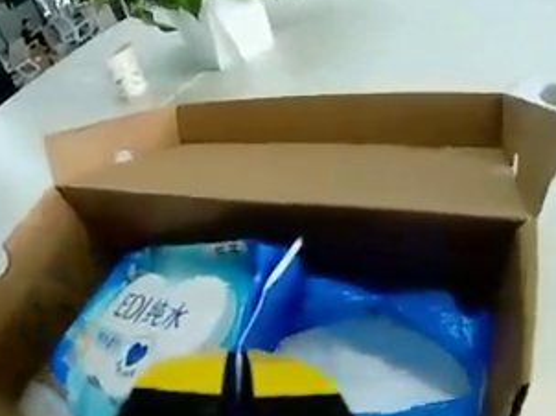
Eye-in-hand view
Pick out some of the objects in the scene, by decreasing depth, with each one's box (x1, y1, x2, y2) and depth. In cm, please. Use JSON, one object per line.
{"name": "white chair", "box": [68, 2, 99, 42], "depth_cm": 493.4}
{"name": "white chair", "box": [42, 7, 96, 57], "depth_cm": 490.6}
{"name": "white chair", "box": [6, 37, 44, 85], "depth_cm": 457.2}
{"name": "white paper cup", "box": [107, 44, 149, 99], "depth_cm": 62.1}

